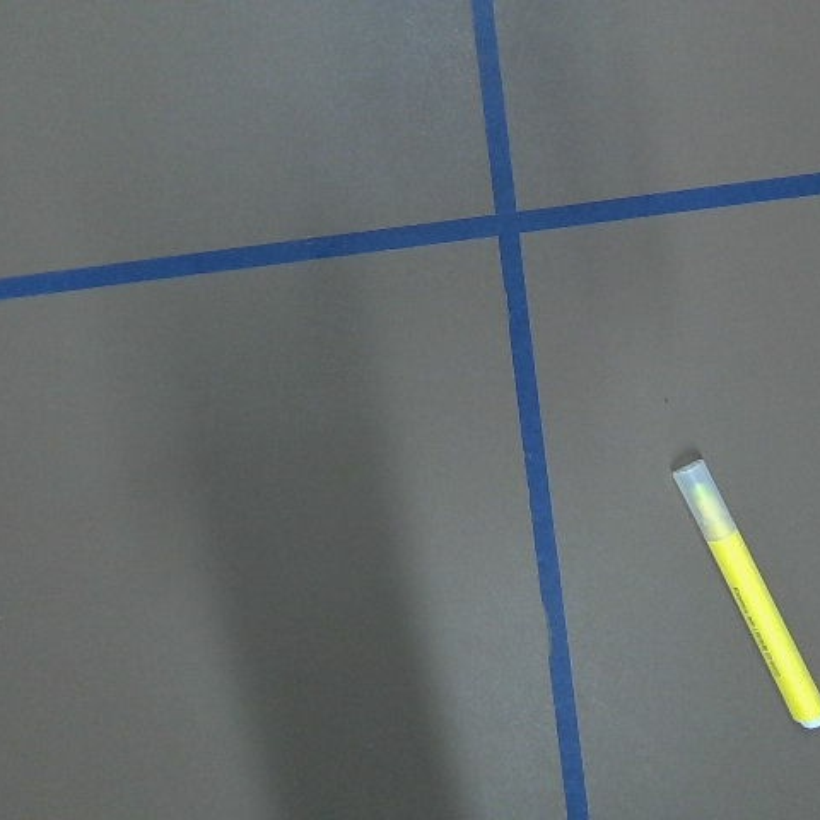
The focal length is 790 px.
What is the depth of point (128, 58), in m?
0.372
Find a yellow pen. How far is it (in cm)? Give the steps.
Location: (749, 591)
Edges: (685, 461), (817, 727)
Size in pixels = sqrt((817 - 685)^2 + (727 - 461)^2) = 297 px
Real size: about 13.7 cm
Distance = focal length * real size / size in pixels = 790 * 13.7 / 297 = 36.4 cm
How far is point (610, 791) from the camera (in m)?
0.377
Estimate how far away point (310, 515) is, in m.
0.376
